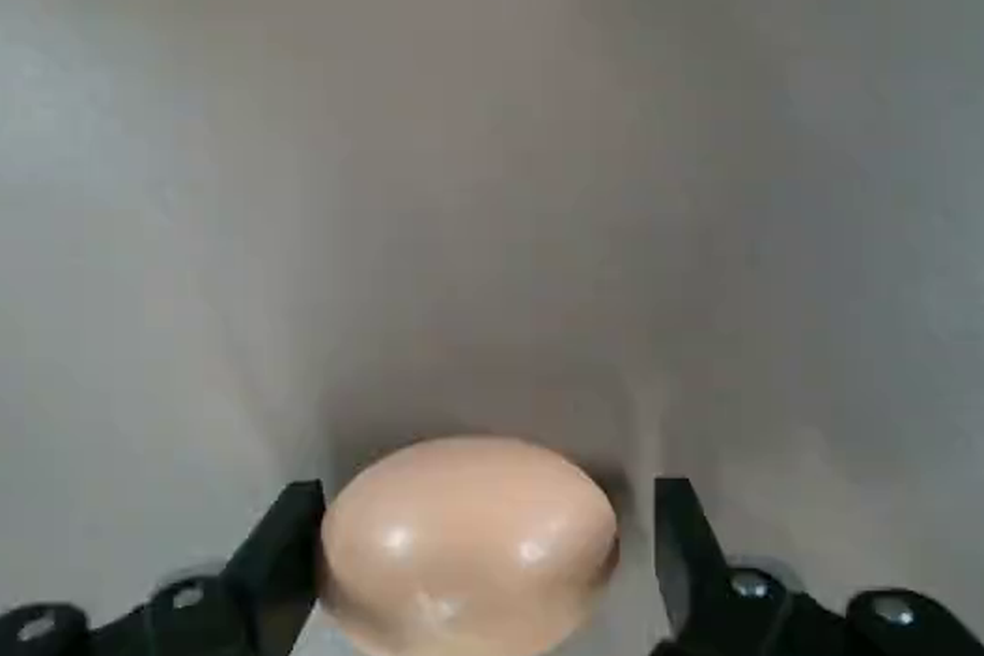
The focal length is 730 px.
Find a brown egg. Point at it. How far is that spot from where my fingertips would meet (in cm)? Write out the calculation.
Where the fingertips would meet: pixel (494, 496), depth ~ 15.6 cm
Brown egg: pixel (471, 546), depth ~ 13.1 cm
Forward = object depth - fingertip depth = 13.1 - 15.6 = -2.5 cm
Right of the fingertips ~ -0.3 cm
Down from the fingertips ~ 0.1 cm
Straight-line distance = sqrt(forward**2 + right**2 + down**2) = sqrt((-2.5)**2 + (-0.3)**2 + 0.1**2) = 2.5 cm
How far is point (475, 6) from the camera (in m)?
0.174
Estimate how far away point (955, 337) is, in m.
0.159
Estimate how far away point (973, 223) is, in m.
0.162
